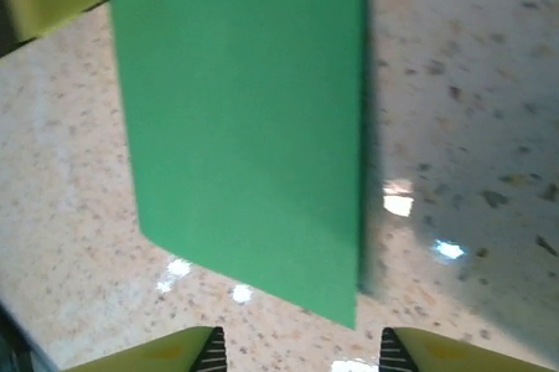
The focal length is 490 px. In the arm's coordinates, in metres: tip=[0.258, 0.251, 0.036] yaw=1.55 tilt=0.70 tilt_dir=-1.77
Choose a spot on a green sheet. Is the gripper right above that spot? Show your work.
Green sheet: pixel (239, 36)
Going straight down, the gripper lands at: (382, 285)
Gap right in the image ≈ -0.042 m
Gap up in the image ≈ 0.055 m
Image right, in the arm's axes = (cos(yaw), sin(yaw)) = (cos(1.55), sin(1.55)) = (0.021, 1.000)
Image up, in the arm's axes = (-sin(yaw), cos(yaw)) = (-1.000, 0.021)
Move = gap right × image right + gap up × image up = -0.042 × (0.021, 1.000) + 0.055 × (-1.000, 0.021) = (-0.056, -0.041) m
Goal = tip + move = (0.258, 0.251) + (-0.056, -0.041) = (0.202, 0.210) m
Distance to move = √((-0.056)² + (-0.041)²) = 0.069 m
Lined up (within 0.02 m)? 0.069 ≥ 0.02, so no
